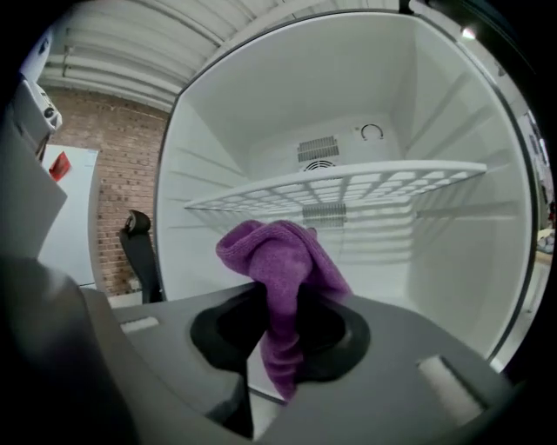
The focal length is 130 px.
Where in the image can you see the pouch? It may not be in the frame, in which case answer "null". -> null
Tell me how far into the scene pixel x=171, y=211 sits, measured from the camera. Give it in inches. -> 5.9
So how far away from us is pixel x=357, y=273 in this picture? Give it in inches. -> 8.9
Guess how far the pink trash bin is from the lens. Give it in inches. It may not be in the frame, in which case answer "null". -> null
